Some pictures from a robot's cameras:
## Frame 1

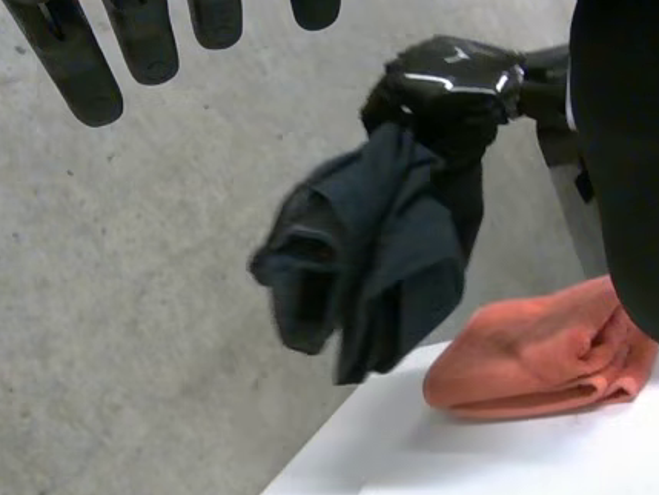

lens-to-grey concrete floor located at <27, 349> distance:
60.3 centimeters
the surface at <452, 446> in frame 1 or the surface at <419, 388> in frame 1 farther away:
the surface at <419, 388> in frame 1
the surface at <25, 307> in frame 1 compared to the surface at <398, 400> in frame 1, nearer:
the surface at <25, 307> in frame 1
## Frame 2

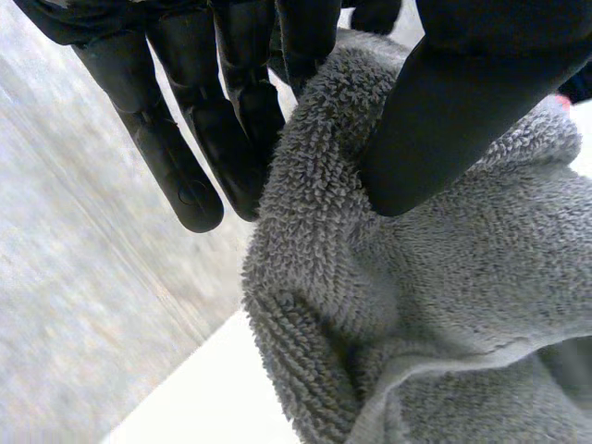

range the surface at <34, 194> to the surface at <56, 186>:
3.3 centimeters
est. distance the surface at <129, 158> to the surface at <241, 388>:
43.2 centimeters
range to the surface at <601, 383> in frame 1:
50.7 centimeters
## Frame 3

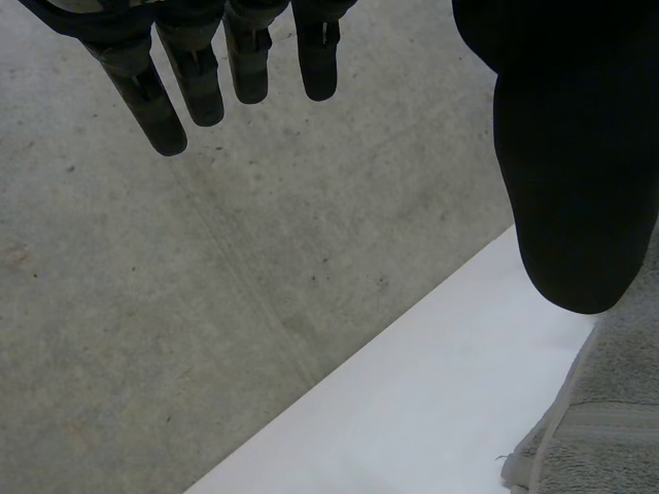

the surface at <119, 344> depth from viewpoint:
58.0 centimeters
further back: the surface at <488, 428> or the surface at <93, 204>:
the surface at <93, 204>
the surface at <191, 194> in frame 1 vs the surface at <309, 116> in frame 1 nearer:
the surface at <191, 194> in frame 1
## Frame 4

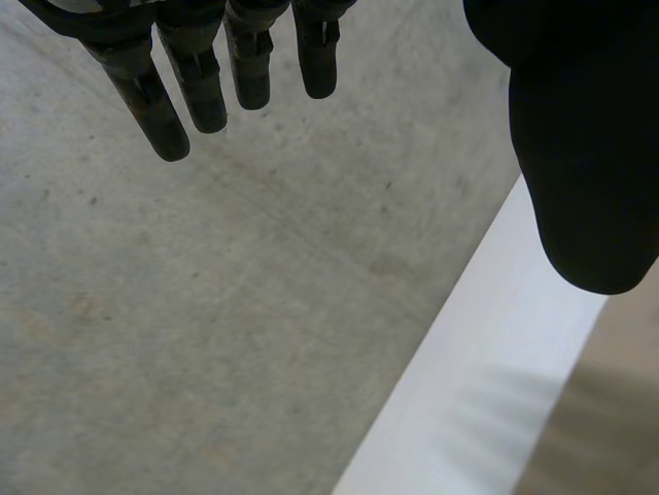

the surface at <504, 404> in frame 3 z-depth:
36.3 centimeters
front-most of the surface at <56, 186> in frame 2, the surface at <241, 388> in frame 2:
the surface at <241, 388> in frame 2
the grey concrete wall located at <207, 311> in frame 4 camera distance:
54.7 centimeters
